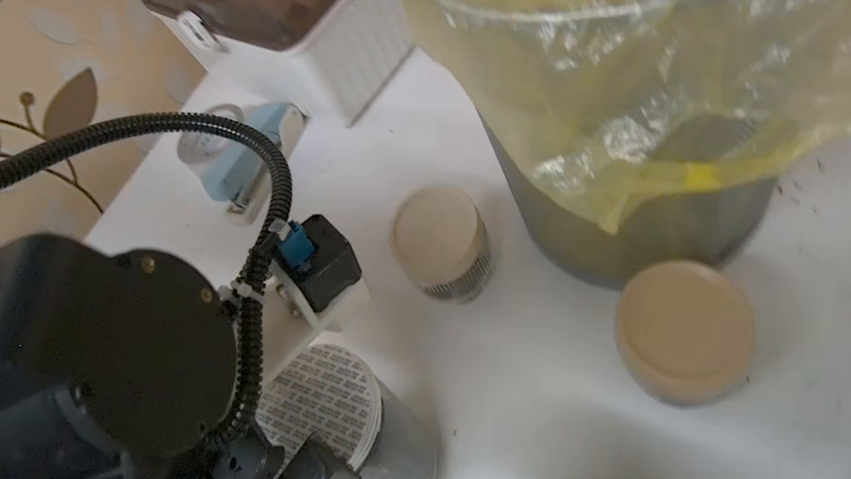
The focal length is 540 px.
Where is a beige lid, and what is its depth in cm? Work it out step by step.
Pixel: (435, 234)
Edges: (435, 186), (435, 286)
Apparent size = 286 - 186 = 100 px
Physical size ≈ 8.6 cm
Distance = focal length × physical size / apparent size = 540 × 8.6 / 100 = 46.4 cm
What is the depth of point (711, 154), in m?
0.27
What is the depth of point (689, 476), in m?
0.37
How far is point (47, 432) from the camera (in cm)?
15.2
